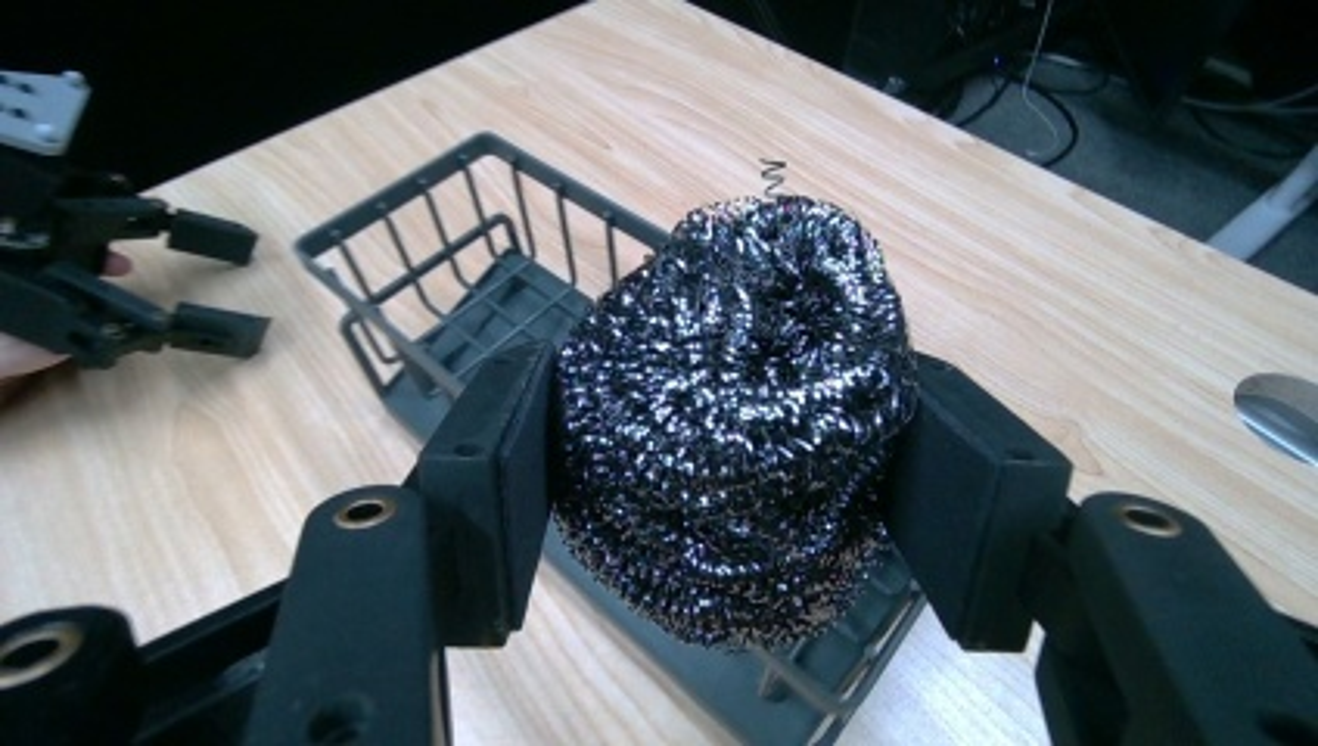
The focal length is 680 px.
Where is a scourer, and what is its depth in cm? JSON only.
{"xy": [738, 359], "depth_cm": 8.5}
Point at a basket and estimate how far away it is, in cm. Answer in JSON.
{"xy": [511, 250], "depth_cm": 32.1}
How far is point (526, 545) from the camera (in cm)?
8.1
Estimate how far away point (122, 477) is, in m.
0.304
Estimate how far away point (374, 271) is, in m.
0.379
